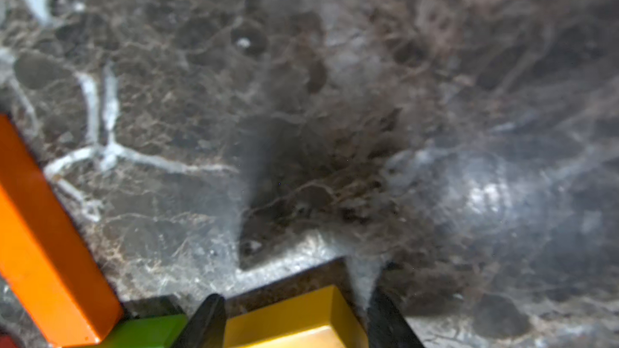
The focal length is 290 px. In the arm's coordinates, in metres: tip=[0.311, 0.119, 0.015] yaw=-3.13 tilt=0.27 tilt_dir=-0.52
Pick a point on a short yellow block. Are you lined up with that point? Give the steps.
Short yellow block: at (288, 347)
Going straight down, the gripper lands at: (296, 302)
Gap right in the picture ~ 0.000 m
Gap up in the picture ~ -0.008 m
Picture right, in the arm's axes = (cos(yaw), sin(yaw)) = (cos(-3.13), sin(-3.13)) = (-1.000, -0.012)
Picture up, in the arm's axes = (-sin(yaw), cos(yaw)) = (0.012, -1.000)
Move = gap right * picture right + gap up * picture up = 0.000 * (-1.000, -0.012) + (-0.008) * (0.012, -1.000) = (0.000, 0.008) m
New position = tip + move = (0.311, 0.119) + (0.000, 0.008) = (0.311, 0.127) m
Length of the move = sqrt(0.000**2 + 0.008**2) = 0.008 m
Lined up (within 0.02 m)? 0.008 < 0.02, so yes
